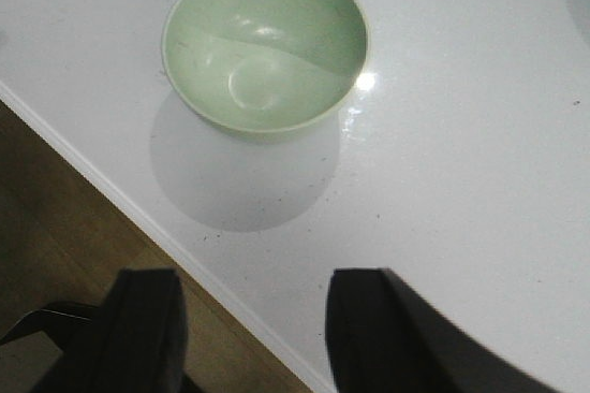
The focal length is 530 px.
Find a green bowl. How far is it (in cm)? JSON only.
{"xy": [264, 39], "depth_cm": 38.7}
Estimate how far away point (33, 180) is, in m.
1.280
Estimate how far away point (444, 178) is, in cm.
36.2
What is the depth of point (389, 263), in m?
0.342
